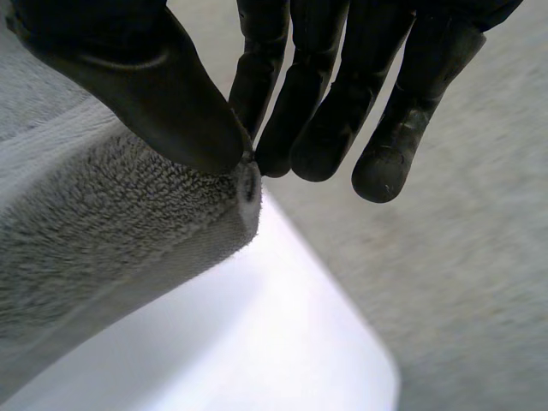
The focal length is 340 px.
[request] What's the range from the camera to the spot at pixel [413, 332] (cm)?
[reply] Its depth is about 61.9 centimetres.
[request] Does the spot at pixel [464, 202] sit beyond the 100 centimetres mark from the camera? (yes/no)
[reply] No
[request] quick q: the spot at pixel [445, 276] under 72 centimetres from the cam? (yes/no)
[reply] Yes
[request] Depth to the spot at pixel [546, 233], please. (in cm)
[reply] Depth: 49.3 centimetres.
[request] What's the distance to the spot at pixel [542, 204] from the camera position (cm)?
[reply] It's 48.7 centimetres away.
